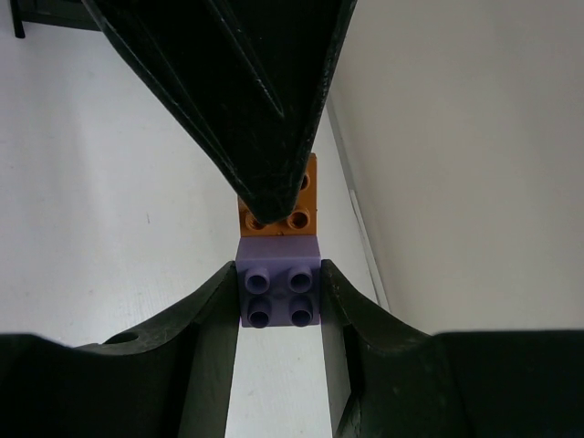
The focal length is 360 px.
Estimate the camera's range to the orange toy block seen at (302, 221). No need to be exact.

around 15 cm

